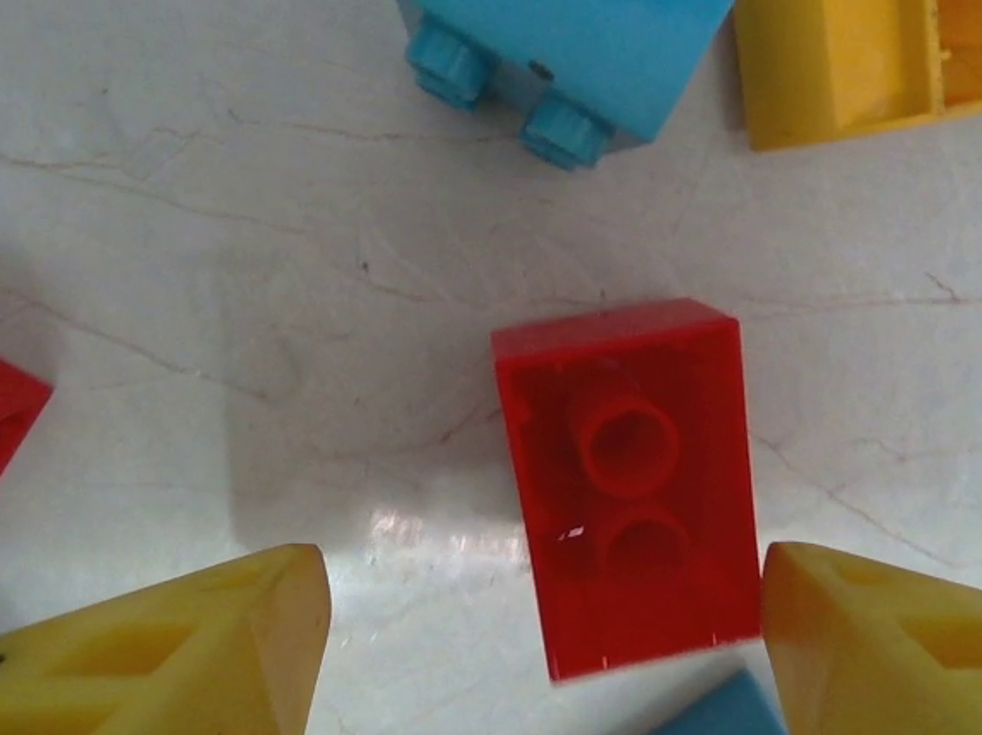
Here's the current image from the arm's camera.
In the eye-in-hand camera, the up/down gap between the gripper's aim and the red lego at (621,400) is 25 millimetres up.
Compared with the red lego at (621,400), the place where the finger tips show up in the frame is lower.
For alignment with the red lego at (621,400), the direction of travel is right.
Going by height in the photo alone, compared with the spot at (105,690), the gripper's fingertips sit higher.
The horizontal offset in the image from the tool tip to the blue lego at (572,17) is 3 millimetres to the right.
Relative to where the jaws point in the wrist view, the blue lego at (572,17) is 71 millimetres up.
